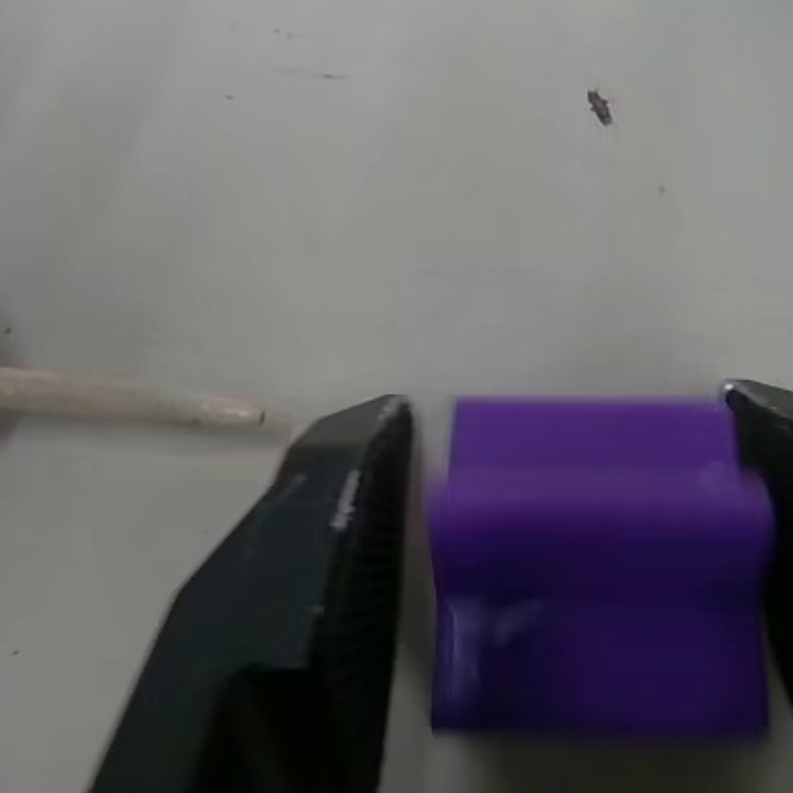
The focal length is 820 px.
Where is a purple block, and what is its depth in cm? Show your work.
Position in the image: (596, 563)
Opposite edges: (599, 736), (604, 400)
Span in pixels = √((604 - 599)² + (736 - 400)²) = 336 px
True span ≈ 3.2 cm
Distance = focal length · true span / span in pixels = 820 · 3.2 / 336 = 7.8 cm
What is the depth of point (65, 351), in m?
0.112
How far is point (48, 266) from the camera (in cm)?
12.0
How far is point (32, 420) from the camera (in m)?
0.107
